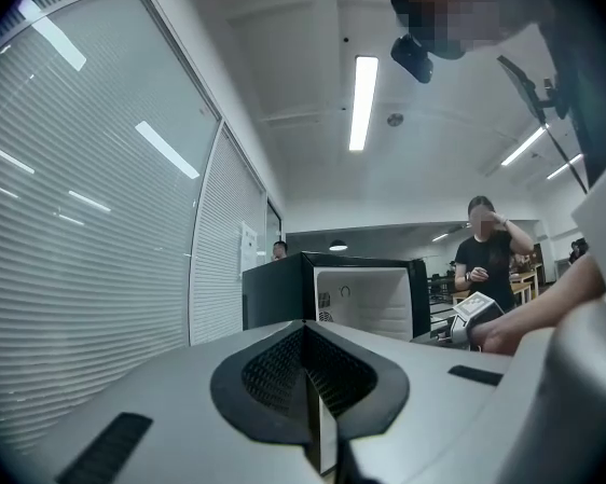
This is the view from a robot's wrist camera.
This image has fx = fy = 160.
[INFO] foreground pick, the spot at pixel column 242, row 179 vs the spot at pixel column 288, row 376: The spot at pixel column 288, row 376.
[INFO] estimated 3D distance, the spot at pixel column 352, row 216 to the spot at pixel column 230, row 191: 7.6 ft.
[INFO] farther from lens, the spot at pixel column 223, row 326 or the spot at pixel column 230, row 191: The spot at pixel column 230, row 191.
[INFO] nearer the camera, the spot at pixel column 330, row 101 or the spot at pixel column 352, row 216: The spot at pixel column 330, row 101.
